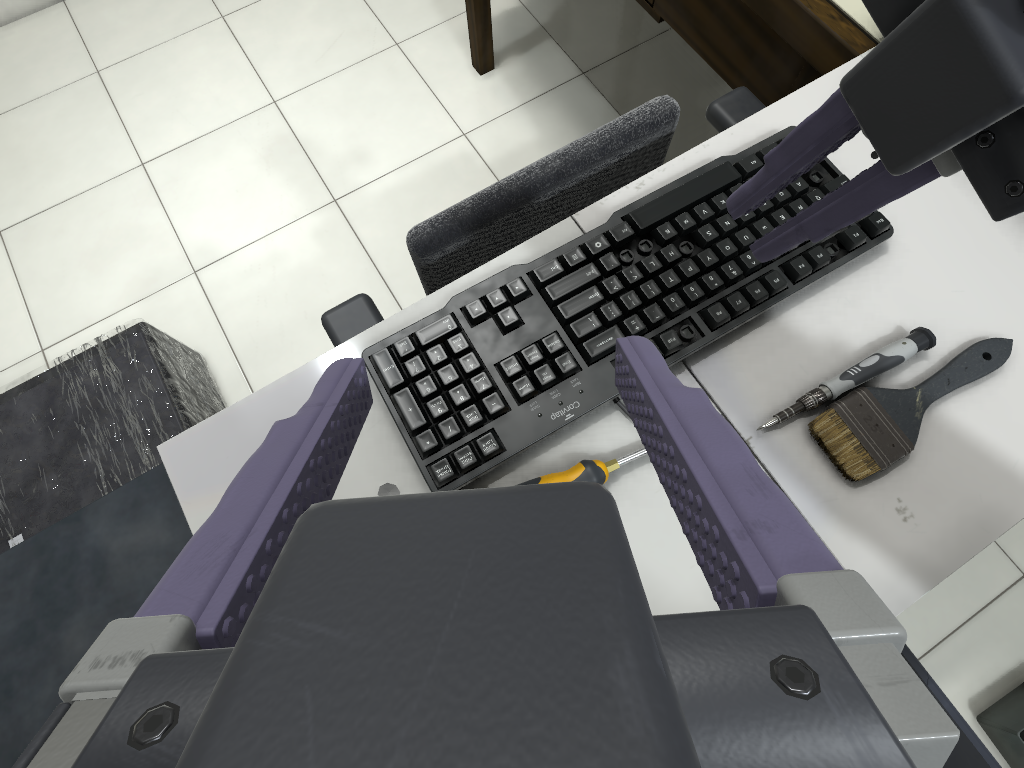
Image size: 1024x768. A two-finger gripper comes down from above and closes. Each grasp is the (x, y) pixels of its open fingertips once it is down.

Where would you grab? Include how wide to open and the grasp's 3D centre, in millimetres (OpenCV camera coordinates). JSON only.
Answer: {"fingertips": [[856, 346], [933, 434]], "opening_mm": 85, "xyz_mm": [302, 4, 405]}

